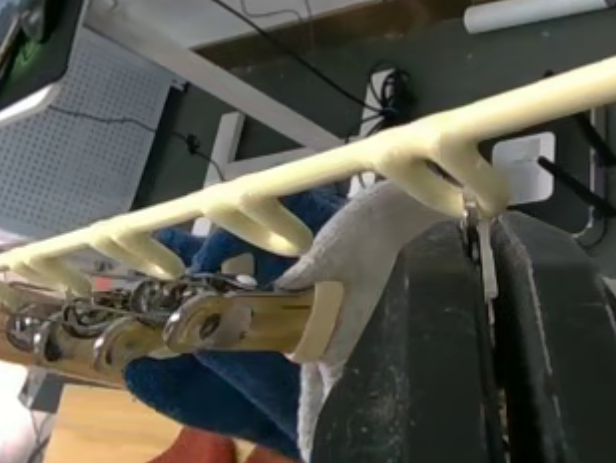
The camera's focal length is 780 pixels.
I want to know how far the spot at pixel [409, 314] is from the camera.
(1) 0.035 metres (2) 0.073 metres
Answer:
(2) 0.073 metres
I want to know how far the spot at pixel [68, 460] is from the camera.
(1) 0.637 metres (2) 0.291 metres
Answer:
(1) 0.637 metres
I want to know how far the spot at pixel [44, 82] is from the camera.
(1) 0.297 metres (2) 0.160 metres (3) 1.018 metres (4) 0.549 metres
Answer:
(3) 1.018 metres
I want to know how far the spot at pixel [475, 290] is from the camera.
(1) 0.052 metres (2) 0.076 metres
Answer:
(2) 0.076 metres
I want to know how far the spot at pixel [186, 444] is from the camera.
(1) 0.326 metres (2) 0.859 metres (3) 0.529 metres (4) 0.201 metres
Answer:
(3) 0.529 metres
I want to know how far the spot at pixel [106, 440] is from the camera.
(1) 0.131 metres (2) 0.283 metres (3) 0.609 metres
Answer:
(3) 0.609 metres
